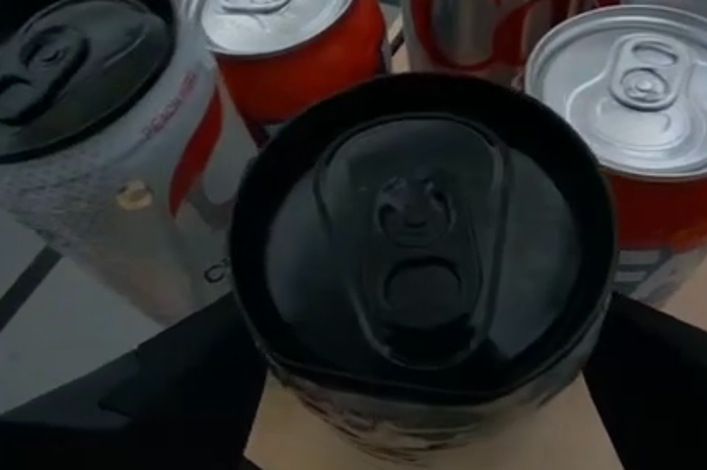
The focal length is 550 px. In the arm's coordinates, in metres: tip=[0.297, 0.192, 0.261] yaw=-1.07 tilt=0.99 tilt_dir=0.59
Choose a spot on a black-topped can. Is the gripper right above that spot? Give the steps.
Black-topped can: pixel (418, 261)
Spot straight below the gripper: (429, 310)
Offset right in the picture ≈ 0.000 m
Offset up in the picture ≈ -0.007 m (measured parallel to the ground, though from here the point appears above the landing spot)
Picture right, in the arm's axes = (cos(yaw), sin(yaw)) = (cos(-1.07), sin(-1.07)) = (0.480, -0.877)
Picture up, in the arm's axes = (-sin(yaw), cos(yaw)) = (0.877, 0.480)
Move = offset right × picture right + offset up × picture up = 0.000 × (0.480, -0.877) + (-0.007) × (0.877, 0.480) = (-0.006, -0.003) m
Target = tip + move = (0.297, 0.192) + (-0.006, -0.003) = (0.291, 0.189) m
Length of the move = √((-0.006)² + (-0.003)²) = 0.007 m
Lined up (within 0.02 m)? 0.007 < 0.02, so yes
